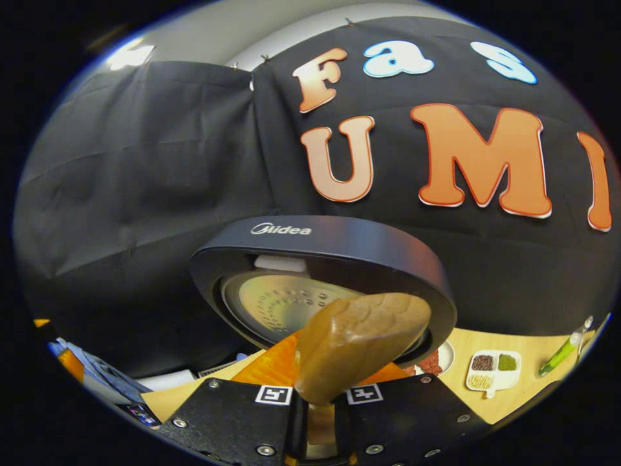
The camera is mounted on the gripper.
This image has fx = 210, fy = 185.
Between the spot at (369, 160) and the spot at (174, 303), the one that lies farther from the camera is the spot at (174, 303).
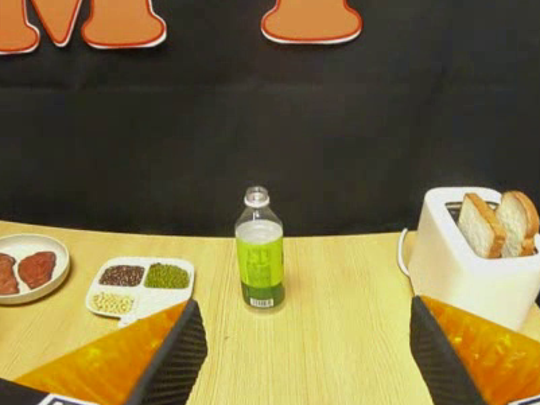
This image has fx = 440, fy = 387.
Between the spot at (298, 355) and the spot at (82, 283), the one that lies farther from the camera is the spot at (82, 283).
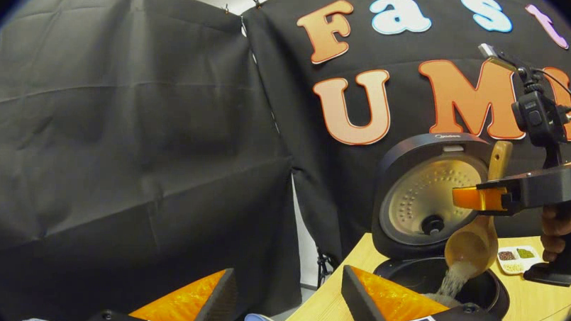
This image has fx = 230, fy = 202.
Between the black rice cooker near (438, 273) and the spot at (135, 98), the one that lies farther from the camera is the spot at (135, 98).
